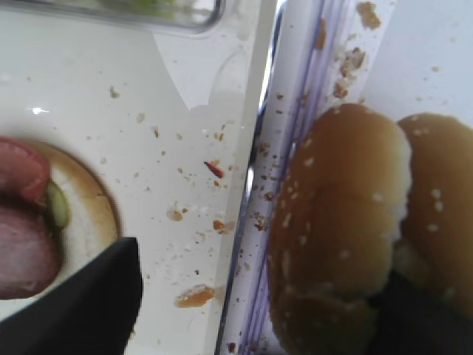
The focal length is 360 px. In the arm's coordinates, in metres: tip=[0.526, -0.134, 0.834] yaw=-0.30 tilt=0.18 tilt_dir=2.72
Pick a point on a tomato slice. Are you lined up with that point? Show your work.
Tomato slice: pixel (25, 170)
Spot straight below the gripper: (260, 190)
Error right in the picture ≈ -0.103 m
Error up in the picture ≈ 0.013 m
Picture right, in the arm's axes = (cos(yaw), sin(yaw)) = (cos(-0.30), sin(-0.30)) = (0.955, -0.296)
Picture up, in the arm's axes = (-sin(yaw), cos(yaw)) = (0.296, 0.955)
Move = error right × picture right + error up × picture up = -0.103 × (0.955, -0.296) + 0.013 × (0.296, 0.955) = (-0.095, 0.043) m
Target = tip + move = (0.526, -0.134) + (-0.095, 0.043) = (0.431, -0.091) m
Length of the move = √((-0.095)² + 0.043²) = 0.104 m
Lined up (within 0.02 m)? 0.104 ≥ 0.02, so no
